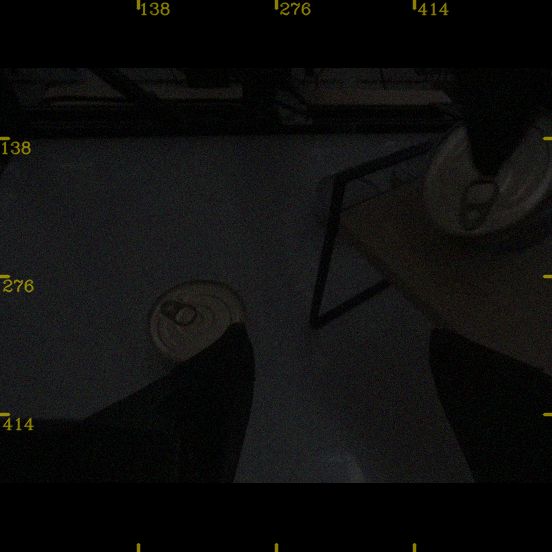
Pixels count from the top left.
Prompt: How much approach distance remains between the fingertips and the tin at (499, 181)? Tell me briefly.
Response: About 13.4 centimetres, forward only.

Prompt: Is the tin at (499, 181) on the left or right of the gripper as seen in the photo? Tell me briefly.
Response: It's right for the tin at (499, 181).

